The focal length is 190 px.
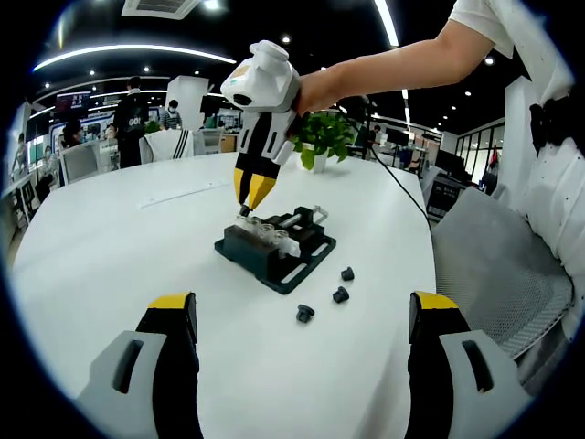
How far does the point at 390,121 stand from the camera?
5.640 meters

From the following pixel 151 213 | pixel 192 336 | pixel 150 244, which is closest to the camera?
pixel 192 336

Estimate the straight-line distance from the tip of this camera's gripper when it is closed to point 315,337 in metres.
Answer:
0.077

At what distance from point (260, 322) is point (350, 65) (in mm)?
319

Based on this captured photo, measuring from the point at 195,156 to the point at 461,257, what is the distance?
127.9 centimetres

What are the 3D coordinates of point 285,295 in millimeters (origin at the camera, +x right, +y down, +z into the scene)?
(-15, 96, 206)

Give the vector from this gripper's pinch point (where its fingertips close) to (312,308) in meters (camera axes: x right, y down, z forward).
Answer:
(0.010, 0.040, 0.063)

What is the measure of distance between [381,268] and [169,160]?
1.124 m

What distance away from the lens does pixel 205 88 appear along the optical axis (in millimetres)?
4479

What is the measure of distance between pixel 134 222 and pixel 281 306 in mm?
334

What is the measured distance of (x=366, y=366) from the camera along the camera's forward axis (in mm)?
126

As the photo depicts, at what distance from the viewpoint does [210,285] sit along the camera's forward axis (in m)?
0.200

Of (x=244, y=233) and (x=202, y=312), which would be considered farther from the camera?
(x=244, y=233)

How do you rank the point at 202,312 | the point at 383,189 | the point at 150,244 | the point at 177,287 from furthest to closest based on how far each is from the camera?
the point at 383,189, the point at 150,244, the point at 177,287, the point at 202,312

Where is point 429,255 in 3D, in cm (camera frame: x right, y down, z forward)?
(25.8, 8.7, 31.3)

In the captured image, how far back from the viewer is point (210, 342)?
0.133m

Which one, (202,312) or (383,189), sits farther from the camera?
(383,189)

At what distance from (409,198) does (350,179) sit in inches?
10.85

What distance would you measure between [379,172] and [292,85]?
1213 mm

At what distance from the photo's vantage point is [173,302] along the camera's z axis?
2.89 inches

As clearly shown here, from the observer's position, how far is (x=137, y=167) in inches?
26.87

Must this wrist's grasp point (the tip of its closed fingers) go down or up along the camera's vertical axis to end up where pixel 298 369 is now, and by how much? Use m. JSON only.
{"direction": "down", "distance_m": 0.075}

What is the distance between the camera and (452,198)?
221.9 centimetres

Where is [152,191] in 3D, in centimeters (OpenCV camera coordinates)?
(-42.7, -5.9, 44.0)

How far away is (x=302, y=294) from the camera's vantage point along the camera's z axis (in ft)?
0.696

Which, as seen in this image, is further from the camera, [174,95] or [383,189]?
[174,95]

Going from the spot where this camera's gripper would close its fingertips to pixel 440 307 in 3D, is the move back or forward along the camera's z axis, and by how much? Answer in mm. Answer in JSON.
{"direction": "back", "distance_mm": 46}
